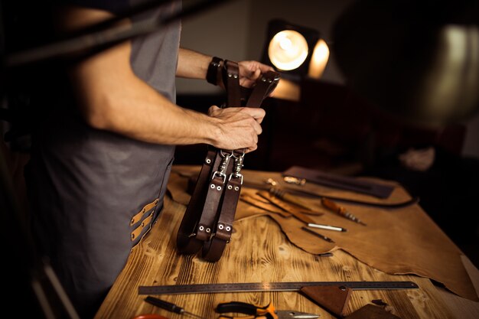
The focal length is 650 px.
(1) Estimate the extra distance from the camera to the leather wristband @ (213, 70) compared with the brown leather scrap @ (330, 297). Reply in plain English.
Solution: My estimate is 0.9 feet.
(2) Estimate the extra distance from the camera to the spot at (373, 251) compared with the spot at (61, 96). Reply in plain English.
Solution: My estimate is 0.8 feet.
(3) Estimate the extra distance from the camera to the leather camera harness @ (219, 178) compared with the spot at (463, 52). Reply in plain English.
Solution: My estimate is 1.5 feet.
